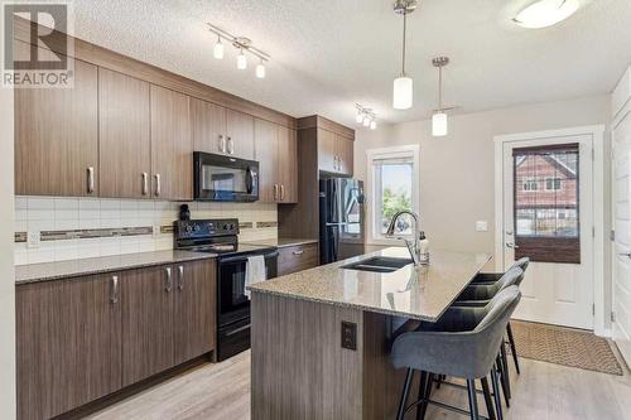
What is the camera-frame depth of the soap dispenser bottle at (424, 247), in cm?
262.1
